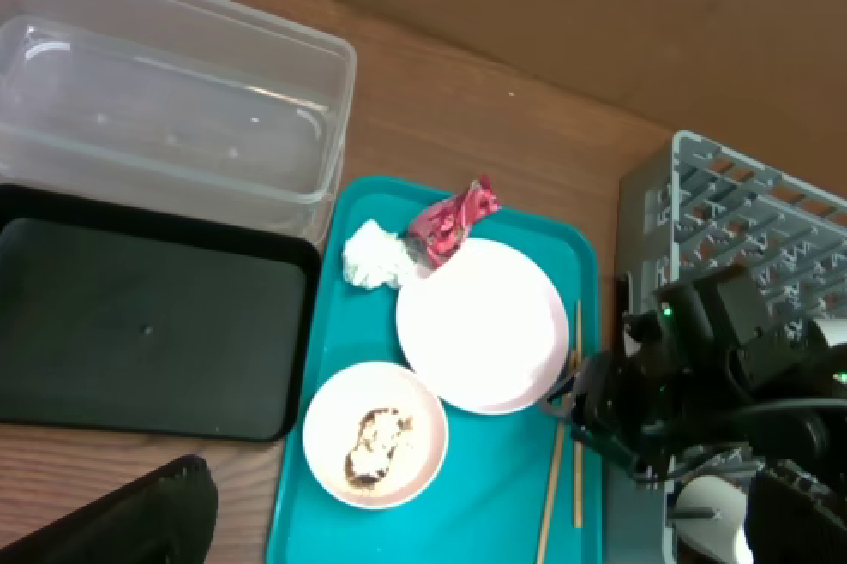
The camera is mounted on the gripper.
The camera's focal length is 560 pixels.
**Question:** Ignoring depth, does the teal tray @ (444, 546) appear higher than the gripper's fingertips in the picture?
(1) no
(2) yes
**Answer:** (1) no

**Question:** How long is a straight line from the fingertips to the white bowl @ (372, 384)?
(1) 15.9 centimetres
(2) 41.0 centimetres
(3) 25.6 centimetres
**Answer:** (2) 41.0 centimetres

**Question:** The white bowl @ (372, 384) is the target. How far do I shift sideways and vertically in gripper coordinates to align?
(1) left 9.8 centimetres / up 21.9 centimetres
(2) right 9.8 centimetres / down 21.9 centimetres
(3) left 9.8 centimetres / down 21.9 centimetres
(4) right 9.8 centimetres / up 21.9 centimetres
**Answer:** (3) left 9.8 centimetres / down 21.9 centimetres

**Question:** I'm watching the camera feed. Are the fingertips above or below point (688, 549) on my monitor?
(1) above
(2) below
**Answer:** (1) above

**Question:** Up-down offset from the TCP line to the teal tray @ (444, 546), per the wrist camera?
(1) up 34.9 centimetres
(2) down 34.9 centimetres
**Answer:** (2) down 34.9 centimetres

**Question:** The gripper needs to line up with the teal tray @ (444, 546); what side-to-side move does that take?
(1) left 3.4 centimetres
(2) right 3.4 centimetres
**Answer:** (1) left 3.4 centimetres

